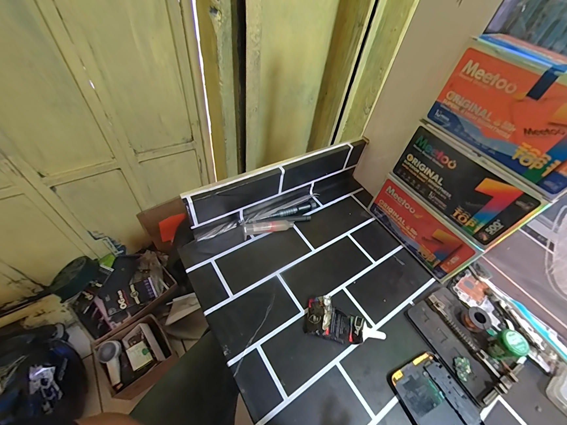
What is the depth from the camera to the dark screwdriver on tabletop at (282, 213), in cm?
45.7
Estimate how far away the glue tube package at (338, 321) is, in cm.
33.8
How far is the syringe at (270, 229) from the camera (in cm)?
42.5
